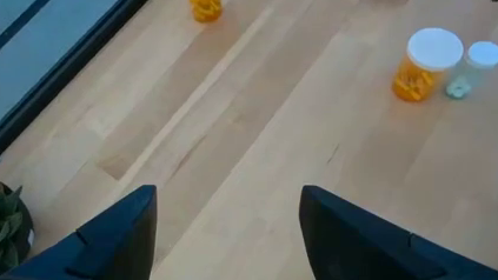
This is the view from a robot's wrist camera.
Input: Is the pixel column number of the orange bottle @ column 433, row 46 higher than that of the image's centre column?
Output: yes
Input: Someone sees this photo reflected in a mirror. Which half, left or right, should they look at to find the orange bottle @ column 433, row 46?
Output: left
